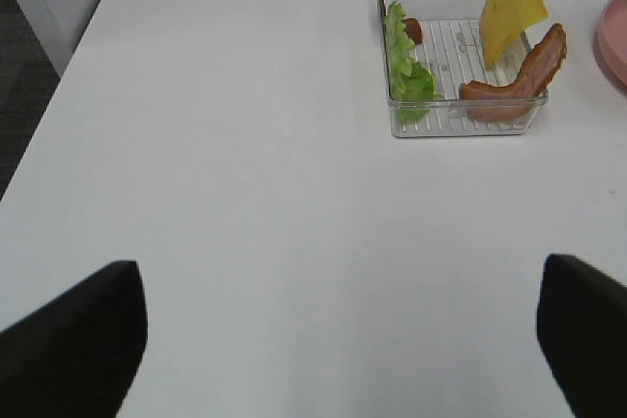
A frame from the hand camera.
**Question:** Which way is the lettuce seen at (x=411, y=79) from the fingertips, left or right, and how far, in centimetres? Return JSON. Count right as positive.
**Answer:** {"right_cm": 6.9}

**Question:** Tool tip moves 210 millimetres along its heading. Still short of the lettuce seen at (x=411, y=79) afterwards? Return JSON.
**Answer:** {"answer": true}

